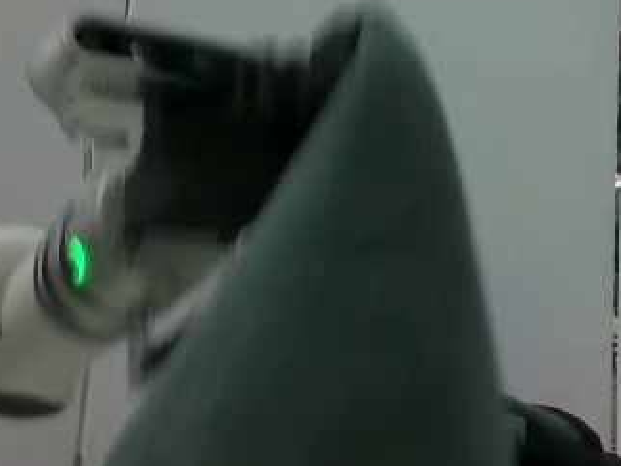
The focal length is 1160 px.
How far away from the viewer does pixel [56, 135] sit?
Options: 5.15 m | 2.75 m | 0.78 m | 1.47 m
0.78 m
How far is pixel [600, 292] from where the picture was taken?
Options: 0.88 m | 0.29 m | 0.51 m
0.88 m
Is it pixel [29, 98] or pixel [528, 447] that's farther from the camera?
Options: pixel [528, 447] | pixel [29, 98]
pixel [29, 98]
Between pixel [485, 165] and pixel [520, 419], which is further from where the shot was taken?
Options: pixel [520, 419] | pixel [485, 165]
pixel [485, 165]
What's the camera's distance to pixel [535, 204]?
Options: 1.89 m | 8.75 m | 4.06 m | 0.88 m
0.88 m
